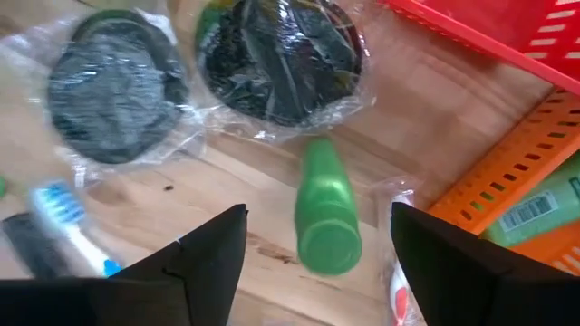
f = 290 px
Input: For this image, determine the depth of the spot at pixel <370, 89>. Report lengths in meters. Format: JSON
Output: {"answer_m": 0.177}
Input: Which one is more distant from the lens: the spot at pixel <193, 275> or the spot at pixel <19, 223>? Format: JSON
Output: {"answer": "spot at pixel <19, 223>"}
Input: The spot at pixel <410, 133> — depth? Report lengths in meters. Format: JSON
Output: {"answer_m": 0.184}
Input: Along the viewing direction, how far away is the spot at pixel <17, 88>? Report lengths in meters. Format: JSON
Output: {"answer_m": 0.184}
